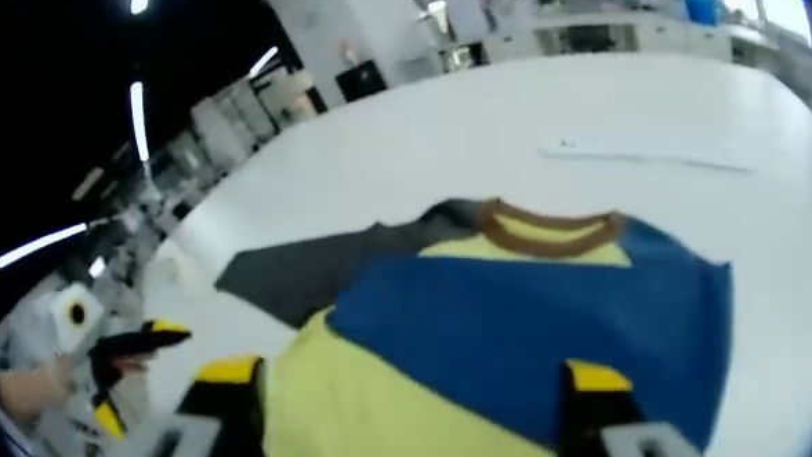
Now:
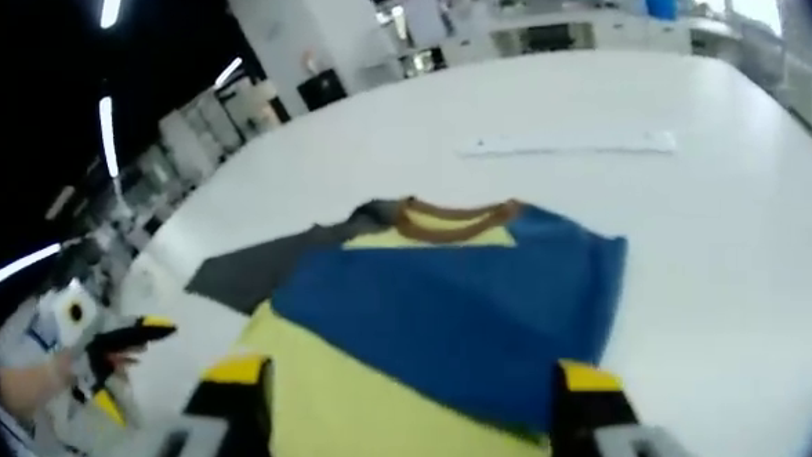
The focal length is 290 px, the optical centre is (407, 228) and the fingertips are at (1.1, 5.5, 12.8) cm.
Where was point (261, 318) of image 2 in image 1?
[313, 332]
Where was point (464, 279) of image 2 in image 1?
[583, 305]
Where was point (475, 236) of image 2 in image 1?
[586, 253]
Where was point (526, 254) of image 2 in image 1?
[643, 277]
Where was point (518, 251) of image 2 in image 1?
[634, 273]
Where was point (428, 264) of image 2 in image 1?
[537, 284]
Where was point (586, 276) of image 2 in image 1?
[699, 305]
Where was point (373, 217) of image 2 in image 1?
[453, 219]
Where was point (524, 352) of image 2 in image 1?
[650, 392]
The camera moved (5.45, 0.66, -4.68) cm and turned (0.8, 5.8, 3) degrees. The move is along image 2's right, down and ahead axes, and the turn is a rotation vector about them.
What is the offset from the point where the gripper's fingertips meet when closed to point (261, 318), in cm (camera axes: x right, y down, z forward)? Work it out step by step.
Match in image 1: (313, 332)
Lens distortion: too large to triangulate
Depth ≈ 27.4 cm
Right of the camera ≈ -15.7 cm
Down from the camera ≈ 9.6 cm
From the fingertips = (right, down, depth) - fingertips = (-15.7, 9.6, 27.4) - (1.1, 5.5, 12.8) = (-16.8, 4.1, 14.6) cm
Between the fingers? no
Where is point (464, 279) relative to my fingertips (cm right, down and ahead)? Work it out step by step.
Match in image 1: (583, 305)
Lens distortion: too large to triangulate
Depth ≈ 21.3 cm
Right of the camera = (x - centre x) × depth / focal length = (464 - 407) × 21.3 / 290 = 4.2 cm
Down from the camera = (y - centre y) × depth / focal length = (279 - 228) × 21.3 / 290 = 3.7 cm
From the fingertips = (right, down, depth) - fingertips = (4.2, 3.7, 21.3) - (1.1, 5.5, 12.8) = (3.1, -1.8, 8.5) cm
Between the fingers? no
